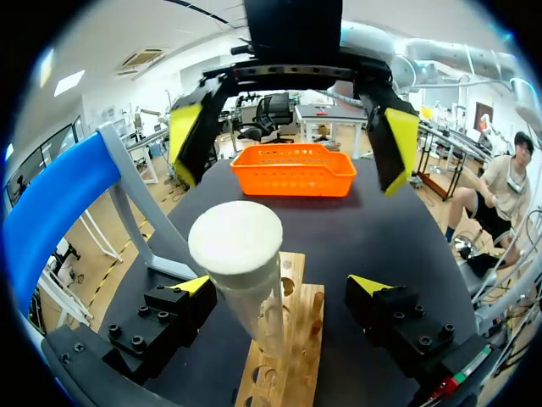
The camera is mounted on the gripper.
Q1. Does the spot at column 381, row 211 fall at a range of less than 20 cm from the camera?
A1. Nope.

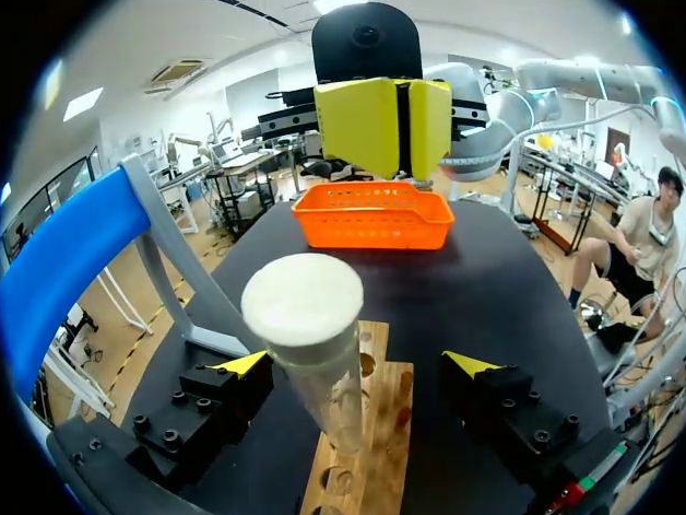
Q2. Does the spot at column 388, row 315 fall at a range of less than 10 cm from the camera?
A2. Nope.

